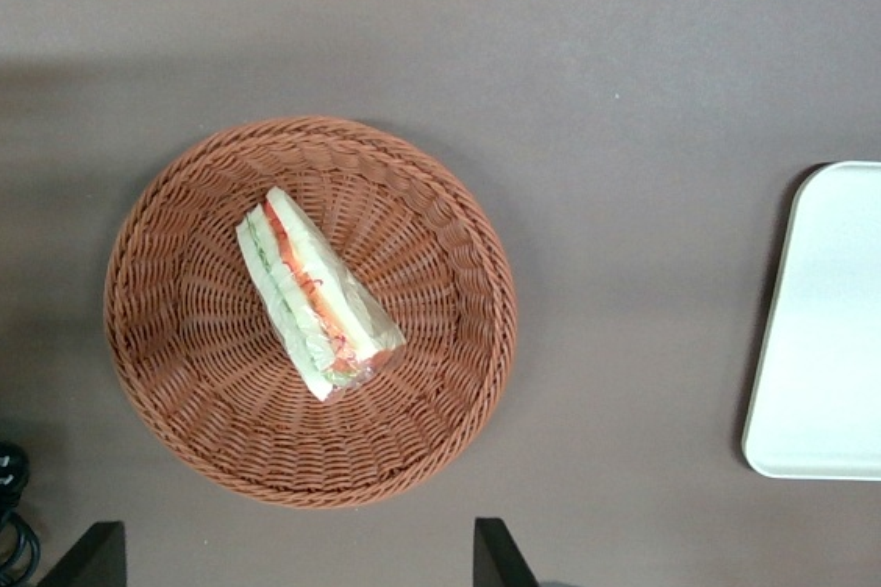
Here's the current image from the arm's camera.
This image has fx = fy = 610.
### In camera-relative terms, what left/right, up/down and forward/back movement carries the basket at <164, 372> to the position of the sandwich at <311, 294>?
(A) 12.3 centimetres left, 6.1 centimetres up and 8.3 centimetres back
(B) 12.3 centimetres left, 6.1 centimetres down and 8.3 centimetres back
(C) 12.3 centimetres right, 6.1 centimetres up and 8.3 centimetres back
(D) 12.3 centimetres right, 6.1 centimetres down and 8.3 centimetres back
C

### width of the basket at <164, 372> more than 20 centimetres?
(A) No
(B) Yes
B

